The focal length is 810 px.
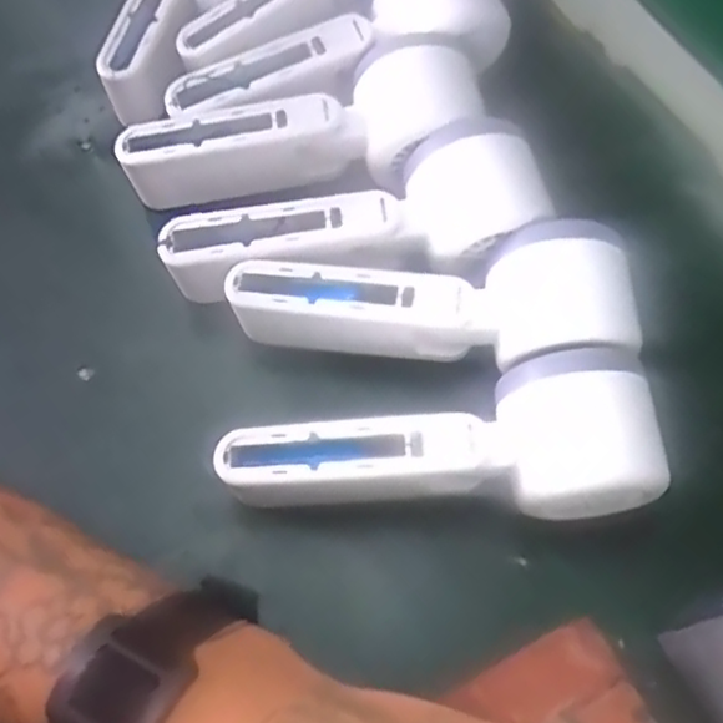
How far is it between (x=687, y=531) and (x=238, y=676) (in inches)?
7.55

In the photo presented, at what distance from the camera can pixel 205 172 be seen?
0.365 meters

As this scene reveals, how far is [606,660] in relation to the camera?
27.5 cm

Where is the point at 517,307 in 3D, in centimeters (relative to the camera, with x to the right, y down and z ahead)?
(6.2, -2.2, 32.4)

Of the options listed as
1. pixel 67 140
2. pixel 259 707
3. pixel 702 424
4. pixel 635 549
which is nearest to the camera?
pixel 259 707

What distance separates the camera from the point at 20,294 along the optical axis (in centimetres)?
36.7

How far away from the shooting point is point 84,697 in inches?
9.00

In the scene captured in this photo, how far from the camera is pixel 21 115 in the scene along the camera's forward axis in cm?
40.4

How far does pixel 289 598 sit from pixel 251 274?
13.4cm

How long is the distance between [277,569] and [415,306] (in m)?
0.122

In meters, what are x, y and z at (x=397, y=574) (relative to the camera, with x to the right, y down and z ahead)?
(0.015, 0.087, 0.333)

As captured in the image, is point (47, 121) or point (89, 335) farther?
point (47, 121)

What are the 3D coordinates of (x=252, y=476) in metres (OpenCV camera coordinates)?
(-0.041, 0.043, 0.302)

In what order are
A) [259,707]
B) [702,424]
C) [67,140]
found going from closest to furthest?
[259,707], [702,424], [67,140]

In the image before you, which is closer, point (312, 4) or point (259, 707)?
point (259, 707)

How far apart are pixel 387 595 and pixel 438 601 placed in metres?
0.021

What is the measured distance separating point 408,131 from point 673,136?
0.454ft

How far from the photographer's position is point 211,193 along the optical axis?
37.9 cm

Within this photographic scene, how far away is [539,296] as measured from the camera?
32.0 centimetres

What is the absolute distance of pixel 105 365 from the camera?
0.360 metres

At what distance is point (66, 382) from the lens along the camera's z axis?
35.2 cm

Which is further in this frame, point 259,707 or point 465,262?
point 465,262

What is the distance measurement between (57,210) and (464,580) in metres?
0.253
